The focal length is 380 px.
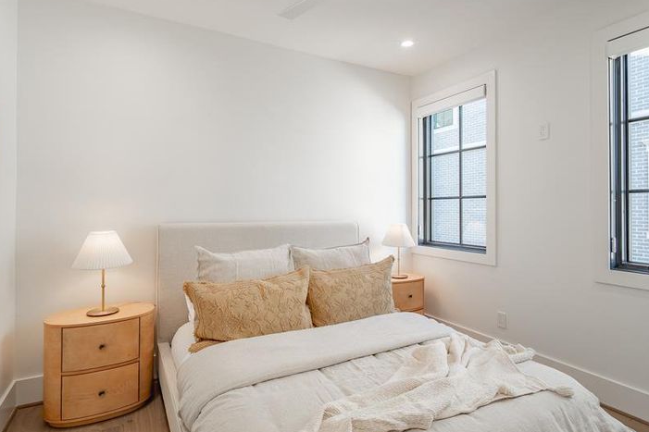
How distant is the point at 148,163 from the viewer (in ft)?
9.30

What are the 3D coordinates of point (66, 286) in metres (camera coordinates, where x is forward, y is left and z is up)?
(2.61, 1.73, -0.47)

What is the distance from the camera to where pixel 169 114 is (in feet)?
9.52

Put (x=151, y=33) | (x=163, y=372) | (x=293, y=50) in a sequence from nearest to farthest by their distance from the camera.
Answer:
(x=163, y=372)
(x=151, y=33)
(x=293, y=50)

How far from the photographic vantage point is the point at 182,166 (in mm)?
2949

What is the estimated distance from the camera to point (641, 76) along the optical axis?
2318 mm

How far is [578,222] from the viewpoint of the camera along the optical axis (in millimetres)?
2558

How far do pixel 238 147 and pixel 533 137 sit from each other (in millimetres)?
2321

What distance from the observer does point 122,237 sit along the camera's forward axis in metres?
2.76

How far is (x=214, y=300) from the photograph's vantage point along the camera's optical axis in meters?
2.14

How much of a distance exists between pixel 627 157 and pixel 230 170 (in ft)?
9.21

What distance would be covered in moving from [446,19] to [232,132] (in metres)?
1.88

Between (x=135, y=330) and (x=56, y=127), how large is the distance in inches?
56.8

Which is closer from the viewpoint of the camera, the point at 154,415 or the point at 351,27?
the point at 154,415

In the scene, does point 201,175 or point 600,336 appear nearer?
point 600,336

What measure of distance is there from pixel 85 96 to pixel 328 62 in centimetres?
202

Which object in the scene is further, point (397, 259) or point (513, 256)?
point (397, 259)

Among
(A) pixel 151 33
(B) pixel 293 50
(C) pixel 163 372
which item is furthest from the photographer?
(B) pixel 293 50

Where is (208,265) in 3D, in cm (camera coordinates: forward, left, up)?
(252, 76, -32)

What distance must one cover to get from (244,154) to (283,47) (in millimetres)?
1034

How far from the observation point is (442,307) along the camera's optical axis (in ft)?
12.1

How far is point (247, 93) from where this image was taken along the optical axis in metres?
3.19

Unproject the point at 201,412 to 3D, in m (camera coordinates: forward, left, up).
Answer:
(1.55, 0.49, -0.78)
